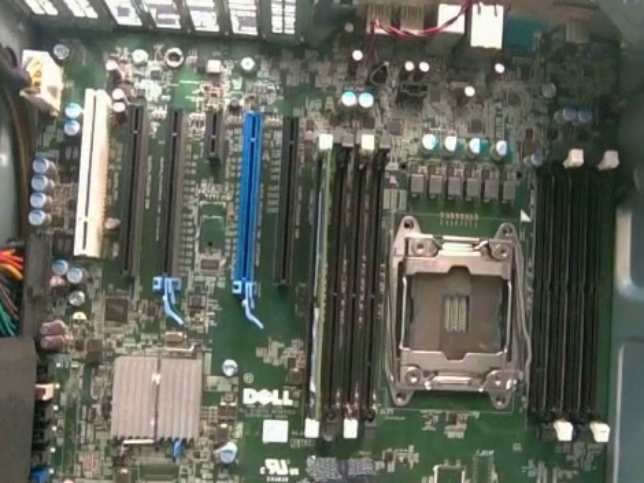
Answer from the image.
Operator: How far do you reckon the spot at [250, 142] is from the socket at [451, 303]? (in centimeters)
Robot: 14.0 cm
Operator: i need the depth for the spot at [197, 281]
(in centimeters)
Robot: 29.1 cm
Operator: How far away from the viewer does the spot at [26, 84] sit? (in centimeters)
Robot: 25.1 cm
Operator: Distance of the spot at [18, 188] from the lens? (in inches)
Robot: 11.2 in
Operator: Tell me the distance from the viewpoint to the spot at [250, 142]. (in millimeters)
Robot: 291 mm
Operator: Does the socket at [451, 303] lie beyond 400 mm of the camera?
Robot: No
